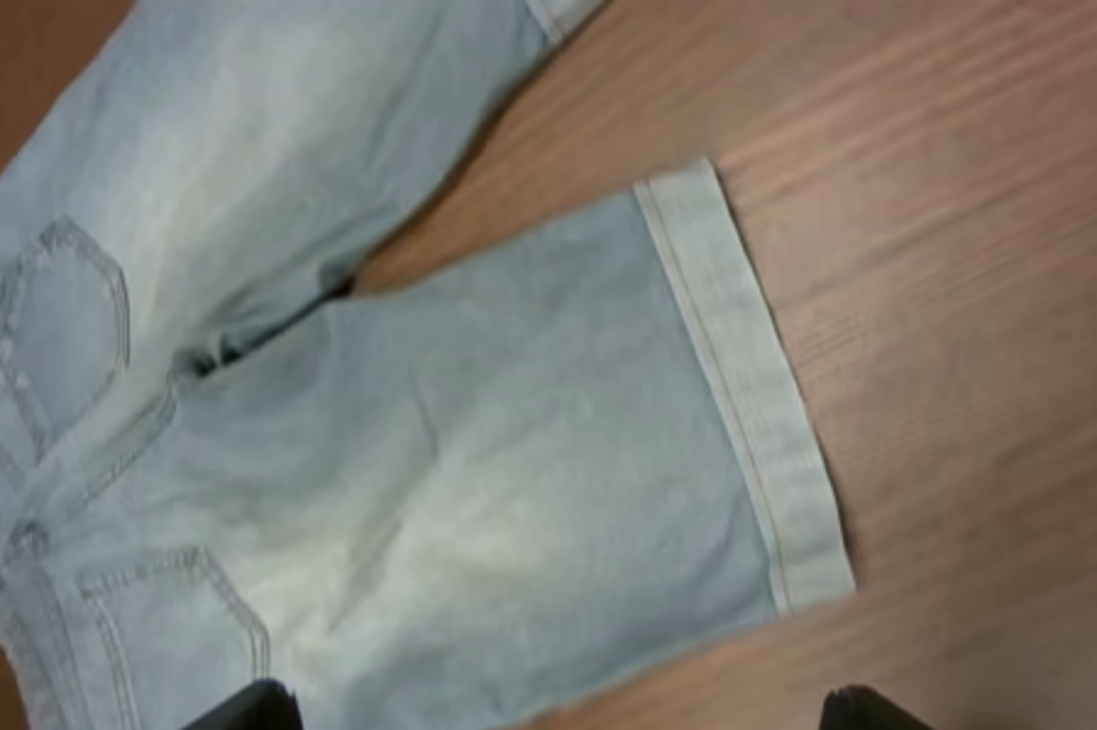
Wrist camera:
Q1. would the hem at (x=724, y=308) be more than 1.3 centimetres across
1. No
2. Yes
A1. 2

Q2. In terms of depth, which comes first from the camera: the hem at (x=724, y=308) or the denim at (x=426, y=499)?
1. the hem
2. the denim
A2. 1

Q3. How big is the hem at (x=724, y=308) along its longest side?
1. 10.2 centimetres
2. 5.3 centimetres
3. 19.7 centimetres
4. 37.9 centimetres
A3. 3

Q4. Between the hem at (x=724, y=308) and the denim at (x=426, y=499), how far is it?
1. 17.7 centimetres
2. 36.8 centimetres
3. 25.5 centimetres
A4. 1

